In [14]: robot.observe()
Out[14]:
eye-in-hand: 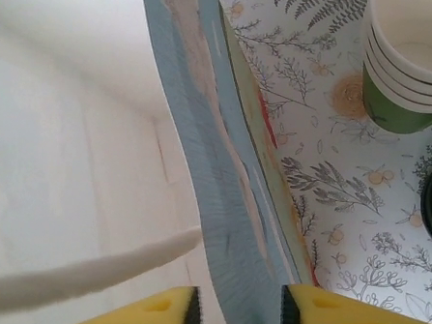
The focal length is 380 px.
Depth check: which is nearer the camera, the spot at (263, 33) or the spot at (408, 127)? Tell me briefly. The spot at (408, 127) is closest.
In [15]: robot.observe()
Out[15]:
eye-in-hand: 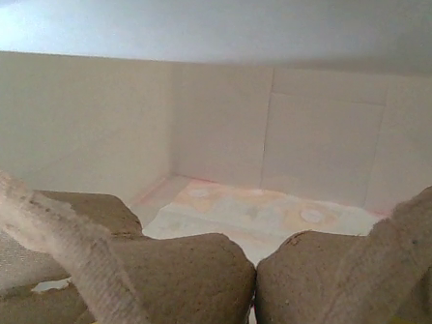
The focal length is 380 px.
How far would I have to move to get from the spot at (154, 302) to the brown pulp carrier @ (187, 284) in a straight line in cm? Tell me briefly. About 0.8 cm, straight-line.
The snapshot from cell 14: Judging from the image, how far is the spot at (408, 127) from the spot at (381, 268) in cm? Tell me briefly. Around 11.9 cm.
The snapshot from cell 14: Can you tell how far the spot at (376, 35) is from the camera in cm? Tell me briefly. Roughly 19.6 cm from the viewpoint.
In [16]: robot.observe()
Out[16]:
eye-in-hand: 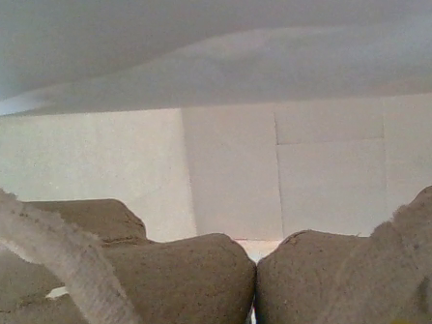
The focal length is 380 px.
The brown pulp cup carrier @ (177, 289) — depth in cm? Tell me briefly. It's 7.4 cm away.
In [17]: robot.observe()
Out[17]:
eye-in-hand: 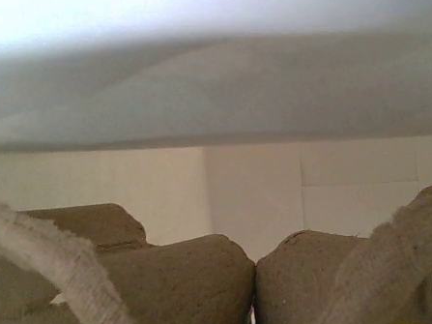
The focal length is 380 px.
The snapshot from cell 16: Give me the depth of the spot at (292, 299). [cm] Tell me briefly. 7.2 cm, roughly.
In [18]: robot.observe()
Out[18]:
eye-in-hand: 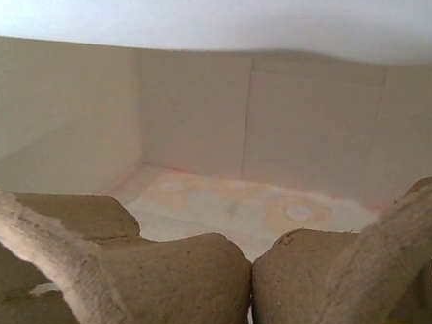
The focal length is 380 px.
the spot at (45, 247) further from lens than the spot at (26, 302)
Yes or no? no
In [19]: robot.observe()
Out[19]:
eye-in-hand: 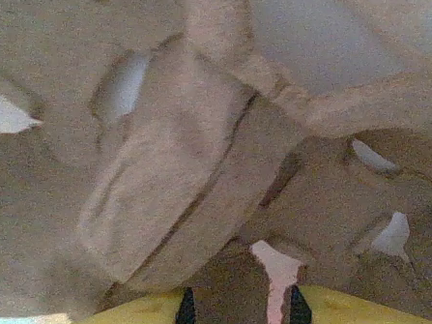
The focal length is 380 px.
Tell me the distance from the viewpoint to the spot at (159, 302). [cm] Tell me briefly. Roughly 8.1 cm from the viewpoint.
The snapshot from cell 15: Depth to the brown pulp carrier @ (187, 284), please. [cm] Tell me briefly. The camera is 7.4 cm from the brown pulp carrier @ (187, 284).
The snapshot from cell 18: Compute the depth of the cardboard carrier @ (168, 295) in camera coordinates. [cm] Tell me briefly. Around 7.0 cm.
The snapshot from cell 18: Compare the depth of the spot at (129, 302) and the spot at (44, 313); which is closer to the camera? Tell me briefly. The spot at (129, 302) is closest.
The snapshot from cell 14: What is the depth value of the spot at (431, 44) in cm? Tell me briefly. Roughly 27.8 cm from the viewpoint.
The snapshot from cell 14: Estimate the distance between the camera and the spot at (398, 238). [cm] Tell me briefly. Depth: 31.0 cm.
